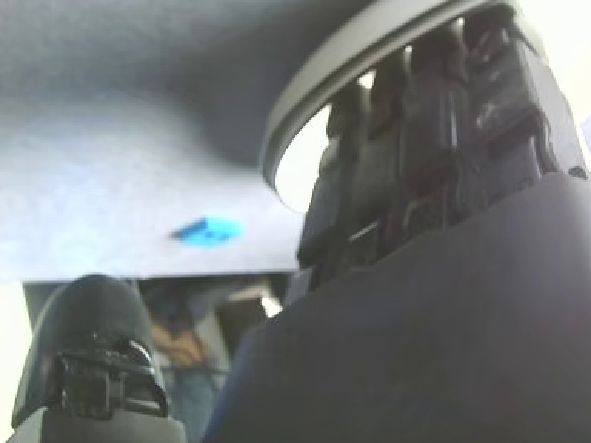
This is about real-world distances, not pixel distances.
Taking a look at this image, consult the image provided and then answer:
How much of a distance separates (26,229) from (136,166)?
6.7 cm

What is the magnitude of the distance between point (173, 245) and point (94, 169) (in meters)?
0.139

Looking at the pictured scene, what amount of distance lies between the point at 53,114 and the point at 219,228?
17.5 cm

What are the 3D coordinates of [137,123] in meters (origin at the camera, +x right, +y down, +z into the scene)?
(-0.061, -0.038, 0.202)

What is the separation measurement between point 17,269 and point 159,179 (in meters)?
0.109

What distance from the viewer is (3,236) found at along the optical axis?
25.2 cm

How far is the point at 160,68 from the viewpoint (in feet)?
0.569

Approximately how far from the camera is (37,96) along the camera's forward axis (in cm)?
16.6

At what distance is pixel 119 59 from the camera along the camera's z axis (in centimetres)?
16.3

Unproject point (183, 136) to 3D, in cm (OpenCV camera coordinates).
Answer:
(-4.9, -3.8, 22.4)

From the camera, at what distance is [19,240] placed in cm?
26.5

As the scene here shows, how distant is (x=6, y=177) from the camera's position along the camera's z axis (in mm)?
205

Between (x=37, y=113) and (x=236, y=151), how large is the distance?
0.098m

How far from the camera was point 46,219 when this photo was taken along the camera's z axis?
25.4cm

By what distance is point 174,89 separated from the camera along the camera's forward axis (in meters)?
0.189

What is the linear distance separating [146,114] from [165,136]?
22mm

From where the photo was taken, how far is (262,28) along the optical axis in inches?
6.76

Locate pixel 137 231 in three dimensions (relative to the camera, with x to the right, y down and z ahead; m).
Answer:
(-0.094, 0.006, 0.313)
